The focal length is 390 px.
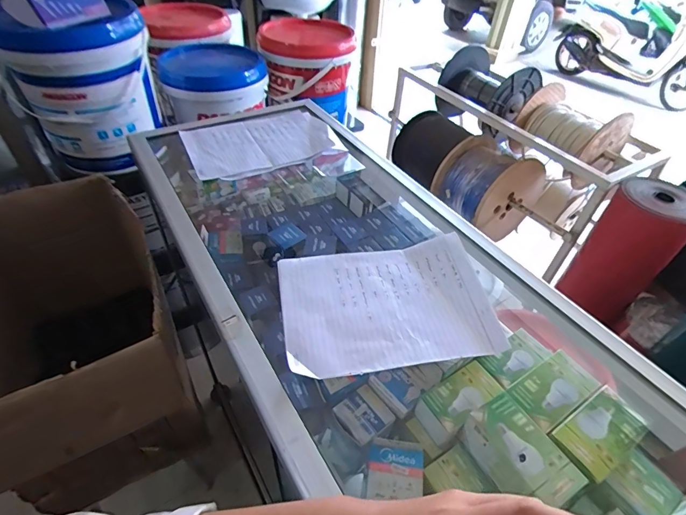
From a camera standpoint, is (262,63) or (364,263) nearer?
(364,263)

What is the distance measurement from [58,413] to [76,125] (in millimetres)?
692

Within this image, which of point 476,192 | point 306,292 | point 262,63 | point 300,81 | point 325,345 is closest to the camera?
point 325,345

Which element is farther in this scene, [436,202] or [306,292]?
[436,202]

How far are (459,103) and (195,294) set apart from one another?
58.18 inches

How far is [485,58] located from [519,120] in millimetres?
457

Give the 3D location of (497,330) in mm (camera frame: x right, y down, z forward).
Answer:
(181, 86, 453)

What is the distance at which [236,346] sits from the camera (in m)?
0.43

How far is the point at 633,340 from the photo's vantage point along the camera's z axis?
1186 millimetres

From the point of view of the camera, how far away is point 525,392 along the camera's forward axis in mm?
477

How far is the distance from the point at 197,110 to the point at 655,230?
1403mm

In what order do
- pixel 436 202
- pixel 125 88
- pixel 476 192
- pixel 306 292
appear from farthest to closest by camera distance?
pixel 476 192 > pixel 125 88 > pixel 436 202 > pixel 306 292

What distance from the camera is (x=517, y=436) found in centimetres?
43.7

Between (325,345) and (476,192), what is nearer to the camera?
(325,345)

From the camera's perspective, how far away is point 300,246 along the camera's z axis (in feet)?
2.13

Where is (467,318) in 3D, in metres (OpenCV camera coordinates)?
(0.148, 0.072, 0.459)

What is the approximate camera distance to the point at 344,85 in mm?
1335

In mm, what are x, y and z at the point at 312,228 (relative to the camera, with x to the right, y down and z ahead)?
(-54, -53, 698)

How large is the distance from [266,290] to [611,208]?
113.4cm

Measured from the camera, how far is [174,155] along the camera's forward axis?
112.3 cm

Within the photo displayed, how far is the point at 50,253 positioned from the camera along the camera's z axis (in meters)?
1.05

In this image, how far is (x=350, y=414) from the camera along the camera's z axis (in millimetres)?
513

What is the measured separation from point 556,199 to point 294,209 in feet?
5.47
